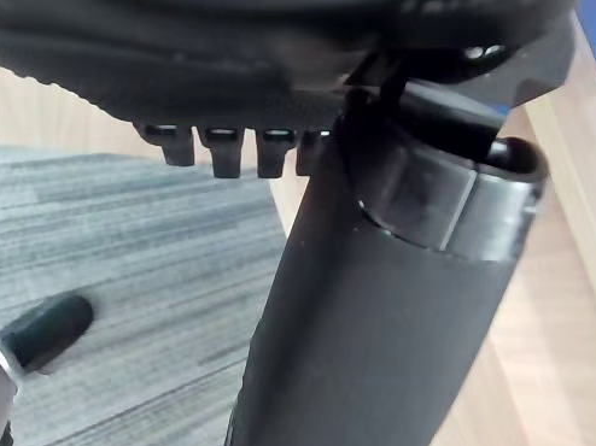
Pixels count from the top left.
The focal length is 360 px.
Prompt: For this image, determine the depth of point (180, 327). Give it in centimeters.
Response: About 55.5 cm from the camera.

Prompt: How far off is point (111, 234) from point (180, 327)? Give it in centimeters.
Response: roughly 17.9 cm

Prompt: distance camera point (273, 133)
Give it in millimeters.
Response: Roughly 113 mm.

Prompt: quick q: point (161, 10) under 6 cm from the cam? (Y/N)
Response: Y.

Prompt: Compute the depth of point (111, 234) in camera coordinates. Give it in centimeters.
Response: The camera is 54.2 cm from point (111, 234).

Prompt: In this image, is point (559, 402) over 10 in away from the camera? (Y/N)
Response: Y.

